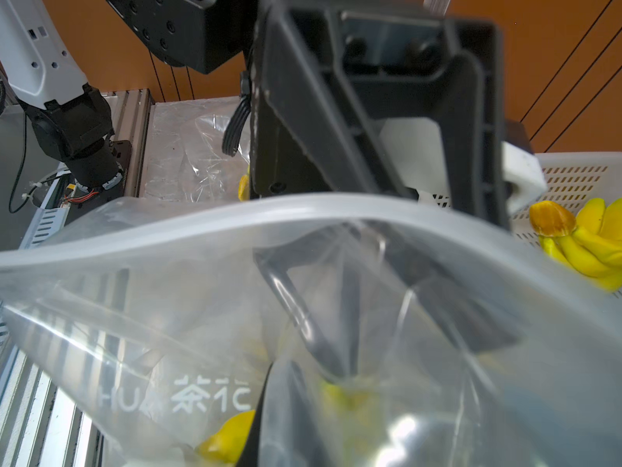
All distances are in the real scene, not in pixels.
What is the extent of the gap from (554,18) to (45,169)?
92.2 cm

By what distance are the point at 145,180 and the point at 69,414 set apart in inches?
12.52

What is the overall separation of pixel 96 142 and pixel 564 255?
64.0 centimetres

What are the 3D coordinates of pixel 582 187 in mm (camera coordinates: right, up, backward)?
(393, 63, -424)

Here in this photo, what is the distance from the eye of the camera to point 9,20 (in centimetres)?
22.6

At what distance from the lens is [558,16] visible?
48.8 cm

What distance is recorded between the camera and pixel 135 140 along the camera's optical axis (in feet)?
1.588

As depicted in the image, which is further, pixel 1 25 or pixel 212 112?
pixel 212 112

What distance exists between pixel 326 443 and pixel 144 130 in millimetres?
604

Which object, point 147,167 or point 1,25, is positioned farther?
point 147,167

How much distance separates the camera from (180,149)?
0.484m

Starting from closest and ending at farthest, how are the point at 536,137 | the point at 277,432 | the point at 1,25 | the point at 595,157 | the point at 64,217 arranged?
the point at 277,432 < the point at 1,25 < the point at 64,217 < the point at 595,157 < the point at 536,137

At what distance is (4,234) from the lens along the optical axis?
0.332 meters

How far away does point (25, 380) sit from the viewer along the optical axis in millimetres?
244

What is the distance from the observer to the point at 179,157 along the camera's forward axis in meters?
0.468

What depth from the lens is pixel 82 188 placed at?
0.380 meters

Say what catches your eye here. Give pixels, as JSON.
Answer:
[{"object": "zipper strip", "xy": [243, 215]}]

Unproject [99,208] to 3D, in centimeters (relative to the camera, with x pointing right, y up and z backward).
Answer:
(-32.4, 3.6, -36.7)
